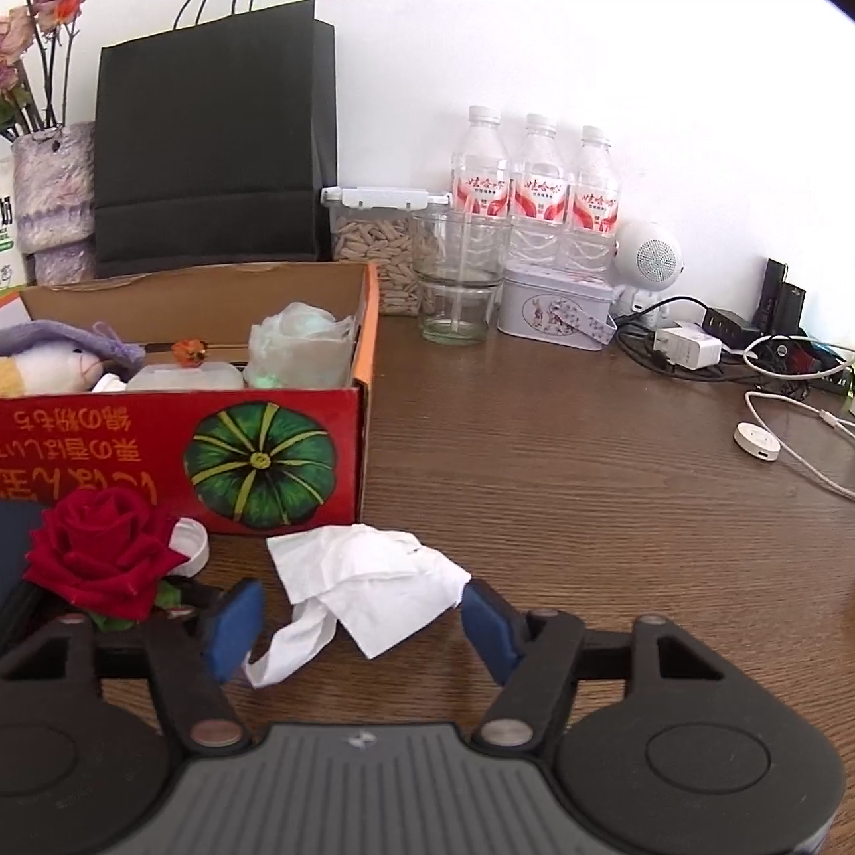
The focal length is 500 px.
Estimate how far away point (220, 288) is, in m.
0.358
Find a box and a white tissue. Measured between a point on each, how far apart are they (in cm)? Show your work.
Box: pixel (530, 293), depth ~ 40.9 cm
White tissue: pixel (371, 580), depth ~ 13.8 cm
Difference across the image ~ 24.2 cm
Depth difference = 40.9 - 13.8 = 27.1 cm
Total distance = sqrt(difference across the image**2 + depth difference**2) = sqrt(24.2**2 + 27.1**2) = 36.3 cm
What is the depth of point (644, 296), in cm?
46.1
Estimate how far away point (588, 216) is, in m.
0.426
